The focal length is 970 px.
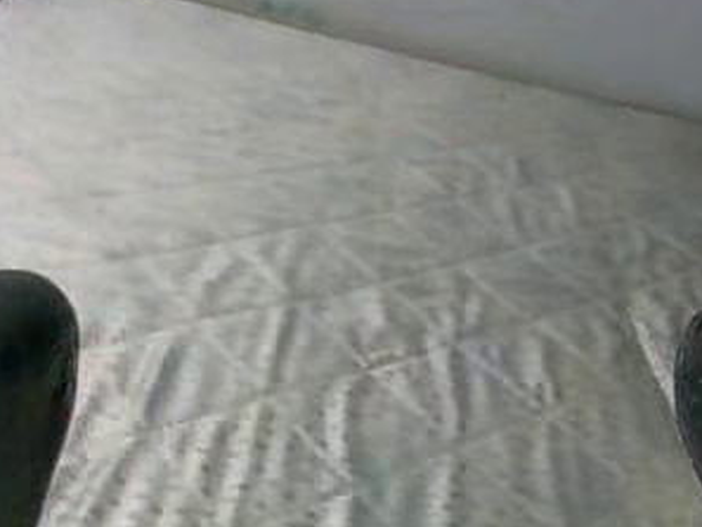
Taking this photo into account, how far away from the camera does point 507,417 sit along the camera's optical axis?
73.9 cm

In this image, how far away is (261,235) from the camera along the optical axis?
877 millimetres

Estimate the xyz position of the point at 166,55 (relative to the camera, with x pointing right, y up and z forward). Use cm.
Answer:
(-22.4, 25.3, 116.6)

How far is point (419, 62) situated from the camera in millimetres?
1336

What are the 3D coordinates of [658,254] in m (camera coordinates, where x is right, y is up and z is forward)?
(0.321, 0.010, 1.018)

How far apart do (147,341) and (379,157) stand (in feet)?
1.416

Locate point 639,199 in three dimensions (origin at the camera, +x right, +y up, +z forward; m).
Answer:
(0.331, 0.073, 1.117)

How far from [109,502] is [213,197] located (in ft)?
1.279

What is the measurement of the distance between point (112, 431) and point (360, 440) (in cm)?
17.2

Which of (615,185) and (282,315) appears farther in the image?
(615,185)

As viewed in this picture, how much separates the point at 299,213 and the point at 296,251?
65 mm

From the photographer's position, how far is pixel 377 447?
0.677 metres

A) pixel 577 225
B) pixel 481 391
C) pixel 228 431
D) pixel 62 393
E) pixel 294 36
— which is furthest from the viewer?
pixel 294 36

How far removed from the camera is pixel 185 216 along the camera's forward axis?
2.870 feet

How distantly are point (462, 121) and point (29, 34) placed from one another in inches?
20.89

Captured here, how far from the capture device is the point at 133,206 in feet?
2.843

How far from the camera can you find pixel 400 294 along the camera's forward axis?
847mm

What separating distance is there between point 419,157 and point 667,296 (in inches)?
12.18

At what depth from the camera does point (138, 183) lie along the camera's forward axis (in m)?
0.905

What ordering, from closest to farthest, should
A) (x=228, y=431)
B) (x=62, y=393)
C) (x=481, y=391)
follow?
1. (x=62, y=393)
2. (x=228, y=431)
3. (x=481, y=391)

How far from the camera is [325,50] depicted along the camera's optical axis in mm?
1296

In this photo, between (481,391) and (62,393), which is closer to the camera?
(62,393)

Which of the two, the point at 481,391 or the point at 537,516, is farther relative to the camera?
the point at 481,391
